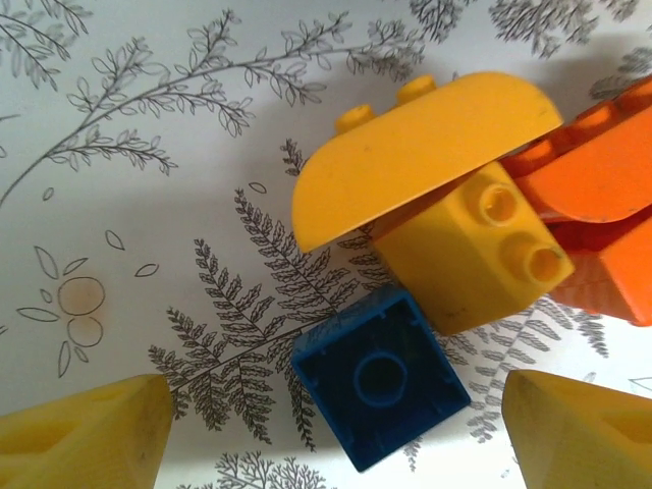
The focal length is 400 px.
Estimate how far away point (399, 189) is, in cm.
8.4
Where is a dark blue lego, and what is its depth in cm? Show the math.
Location: (372, 366)
Endpoints: (320, 410), (435, 339)
Span in pixels = √((435 − 320)² + (410 − 339)²) = 135 px
Physical span ≈ 3.1 cm
Depth = focal length × physical span / span in pixels = 400 × 3.1 / 135 = 9.2 cm
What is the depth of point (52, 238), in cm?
11.0
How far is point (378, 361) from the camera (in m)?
0.097
